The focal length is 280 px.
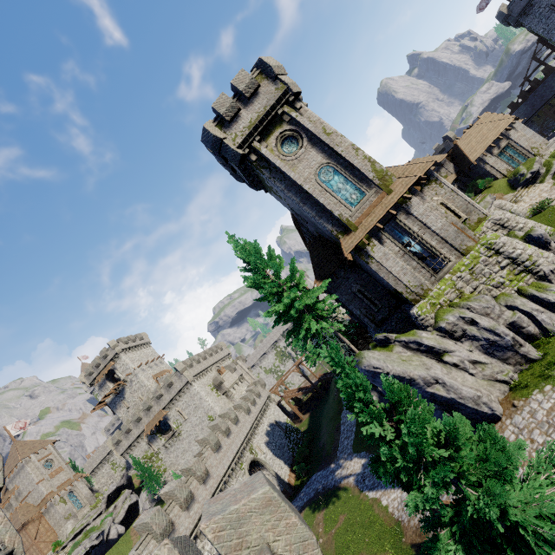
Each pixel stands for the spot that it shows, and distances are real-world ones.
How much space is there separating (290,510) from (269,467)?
3397cm

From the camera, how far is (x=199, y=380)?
5131cm

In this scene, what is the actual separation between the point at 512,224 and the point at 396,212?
8.47 m

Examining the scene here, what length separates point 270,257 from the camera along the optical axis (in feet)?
65.1

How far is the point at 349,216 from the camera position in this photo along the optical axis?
63.9 feet

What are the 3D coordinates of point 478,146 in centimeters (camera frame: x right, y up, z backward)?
(2509, 1631, -3469)

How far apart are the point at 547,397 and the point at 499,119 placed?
133ft

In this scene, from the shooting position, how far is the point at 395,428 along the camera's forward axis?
8414mm

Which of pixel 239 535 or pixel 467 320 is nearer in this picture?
pixel 239 535

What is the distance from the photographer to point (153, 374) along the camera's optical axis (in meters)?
60.5

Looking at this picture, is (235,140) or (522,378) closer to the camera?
(522,378)

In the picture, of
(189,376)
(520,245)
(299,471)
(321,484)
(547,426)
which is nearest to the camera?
(547,426)

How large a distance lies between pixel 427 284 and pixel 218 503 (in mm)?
17510

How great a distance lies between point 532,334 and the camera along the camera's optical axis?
595 inches

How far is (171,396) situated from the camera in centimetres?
4959

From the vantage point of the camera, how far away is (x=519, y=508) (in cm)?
732

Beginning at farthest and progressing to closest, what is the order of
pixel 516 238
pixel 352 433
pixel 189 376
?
pixel 189 376 > pixel 352 433 > pixel 516 238

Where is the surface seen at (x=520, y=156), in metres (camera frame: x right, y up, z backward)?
(29.72, 14.78, -33.91)

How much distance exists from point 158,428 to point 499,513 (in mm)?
56027

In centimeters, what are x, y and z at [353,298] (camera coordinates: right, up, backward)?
(604, -169, -2209)

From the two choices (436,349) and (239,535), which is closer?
(239,535)

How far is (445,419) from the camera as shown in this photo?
7629 mm

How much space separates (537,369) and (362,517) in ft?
53.6
